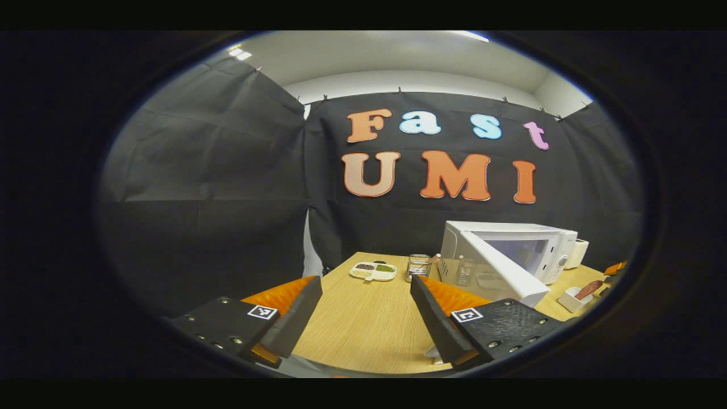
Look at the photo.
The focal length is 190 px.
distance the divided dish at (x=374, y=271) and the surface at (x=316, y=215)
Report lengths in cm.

60.0 centimetres

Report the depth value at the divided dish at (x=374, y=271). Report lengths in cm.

66.1 centimetres

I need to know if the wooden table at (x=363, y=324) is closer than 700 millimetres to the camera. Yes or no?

yes

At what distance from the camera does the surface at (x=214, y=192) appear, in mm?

513 millimetres

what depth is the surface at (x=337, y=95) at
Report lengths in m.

1.169 metres

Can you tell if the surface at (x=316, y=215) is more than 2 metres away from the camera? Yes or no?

no

